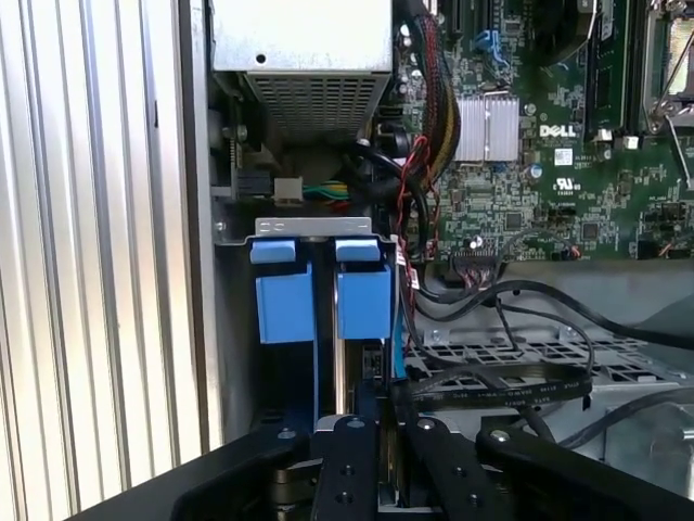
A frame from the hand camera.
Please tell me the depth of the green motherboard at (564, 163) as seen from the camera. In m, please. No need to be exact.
It's 0.30 m away.

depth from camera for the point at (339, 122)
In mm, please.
Estimated at 224 mm.

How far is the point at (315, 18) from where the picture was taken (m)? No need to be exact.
Roughly 0.15 m.

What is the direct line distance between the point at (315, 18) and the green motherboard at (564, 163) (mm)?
Close to 229 mm.

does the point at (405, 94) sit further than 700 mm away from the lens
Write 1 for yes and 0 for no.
0

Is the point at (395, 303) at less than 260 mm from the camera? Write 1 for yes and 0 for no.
1

